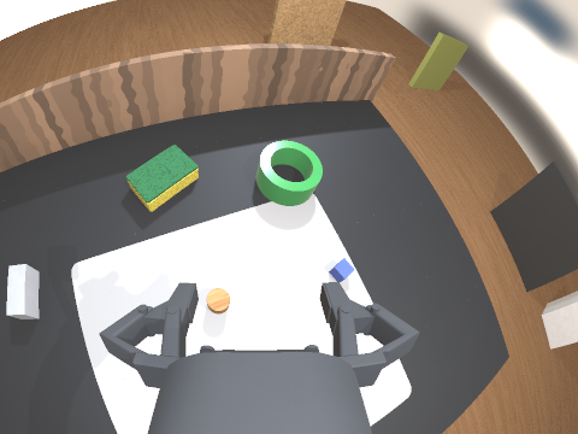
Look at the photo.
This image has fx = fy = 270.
[request] Report the depth value at the point at 338,139.
1: 37.3 inches
2: 14.7 inches
3: 23.4 inches
[reply] 3
[request] Tell me how far into the scene the cylinder at pixel 218,300 sits, measured from the camera.
1: 8.8 inches
2: 13.3 inches
[reply] 2
[request] I want the one farther from the camera, the block at pixel 341,270 or the point at 454,240.
1: the point at 454,240
2: the block at pixel 341,270
[reply] 1
[request] How far away does the sponge at pixel 163,177 sit from the point where this was shot?
1: 3.4 inches
2: 15.8 inches
3: 1.6 inches
4: 7.3 inches
[reply] 2
[request] What's the camera's distance to the point at 276,64?
1: 27.8 inches
2: 19.5 inches
3: 9.6 inches
4: 13.6 inches
[reply] 2
[request] Which one is deeper in the image, the point at 104,194 or the point at 68,386?
1: the point at 68,386
2: the point at 104,194
[reply] 2
[request] How far off is the point at 217,205 from whoever took this picture?
1: 26.3 inches
2: 17.4 inches
3: 11.5 inches
4: 39.9 inches
[reply] 2
